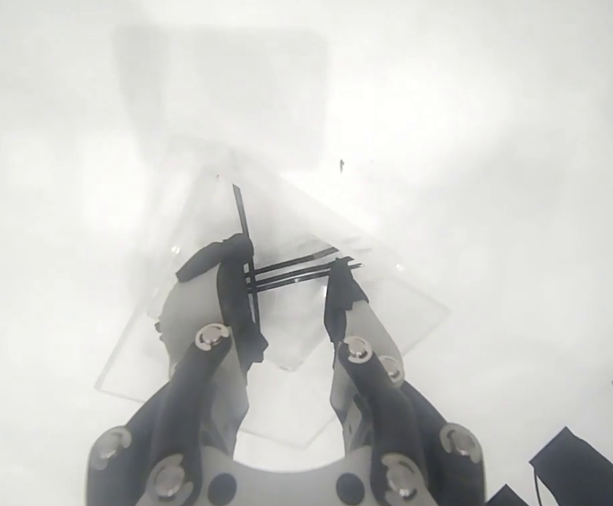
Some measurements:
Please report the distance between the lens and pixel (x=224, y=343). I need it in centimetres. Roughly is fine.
~8 centimetres
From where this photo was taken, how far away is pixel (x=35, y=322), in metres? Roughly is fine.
~0.13 metres
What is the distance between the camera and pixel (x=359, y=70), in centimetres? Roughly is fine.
~11 centimetres
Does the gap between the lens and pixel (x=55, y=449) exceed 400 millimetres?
nope
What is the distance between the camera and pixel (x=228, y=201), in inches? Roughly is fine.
~5 inches
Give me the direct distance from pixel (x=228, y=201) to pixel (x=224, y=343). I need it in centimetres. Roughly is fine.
~6 centimetres
